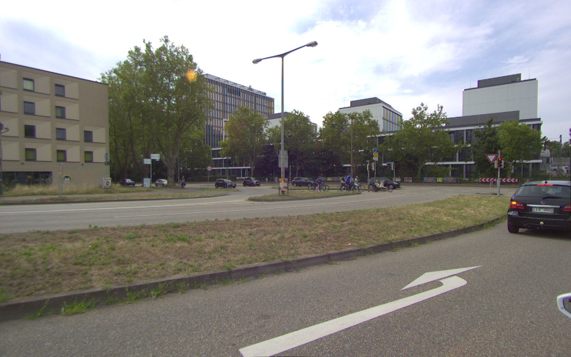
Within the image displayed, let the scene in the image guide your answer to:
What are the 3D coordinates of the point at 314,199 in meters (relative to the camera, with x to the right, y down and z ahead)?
(1.75, 1.17, 19.11)

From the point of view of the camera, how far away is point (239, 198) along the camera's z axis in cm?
2045

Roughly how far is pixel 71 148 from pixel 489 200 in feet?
155

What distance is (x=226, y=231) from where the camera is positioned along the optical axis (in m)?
6.68

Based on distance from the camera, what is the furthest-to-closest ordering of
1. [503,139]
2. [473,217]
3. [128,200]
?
[503,139] > [128,200] > [473,217]

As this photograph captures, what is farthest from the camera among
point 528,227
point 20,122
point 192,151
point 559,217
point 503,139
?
point 192,151

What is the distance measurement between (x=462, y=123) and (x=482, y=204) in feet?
186

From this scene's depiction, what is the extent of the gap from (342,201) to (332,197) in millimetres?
3489

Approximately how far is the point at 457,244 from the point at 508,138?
145 ft

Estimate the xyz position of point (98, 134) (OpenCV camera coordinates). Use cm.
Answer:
(-2729, -645, 4235)

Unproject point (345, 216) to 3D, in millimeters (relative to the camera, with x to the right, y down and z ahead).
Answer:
(1823, 1083, 9203)

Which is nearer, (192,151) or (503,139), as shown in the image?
(503,139)

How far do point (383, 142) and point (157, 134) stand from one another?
36.6 metres

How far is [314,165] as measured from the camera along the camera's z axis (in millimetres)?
59902

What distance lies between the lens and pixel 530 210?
28.2 ft

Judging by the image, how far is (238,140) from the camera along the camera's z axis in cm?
6967

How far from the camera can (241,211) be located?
11.7 metres

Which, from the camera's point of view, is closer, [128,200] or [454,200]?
[454,200]

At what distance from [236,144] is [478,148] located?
46.3 metres

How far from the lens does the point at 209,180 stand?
7565cm

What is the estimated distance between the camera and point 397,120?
1972 inches

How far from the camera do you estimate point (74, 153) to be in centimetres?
3998

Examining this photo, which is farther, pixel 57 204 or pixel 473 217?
pixel 57 204
